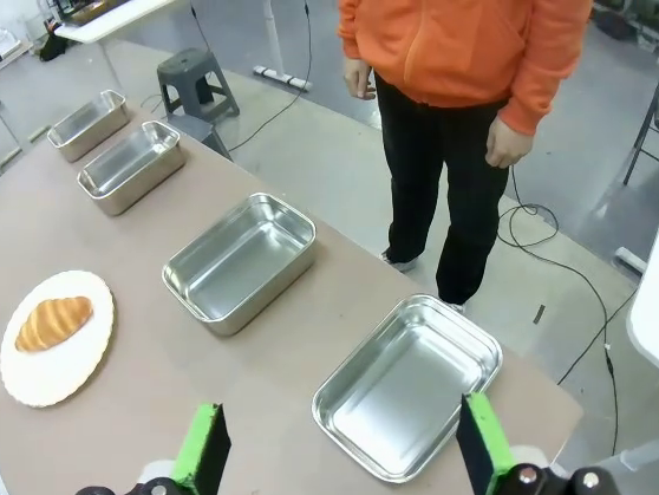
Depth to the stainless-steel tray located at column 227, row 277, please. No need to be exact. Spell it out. Twenty-two inches.
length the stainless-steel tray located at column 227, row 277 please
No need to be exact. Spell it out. Seven inches.
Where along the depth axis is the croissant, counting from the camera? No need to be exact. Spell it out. Twenty inches.
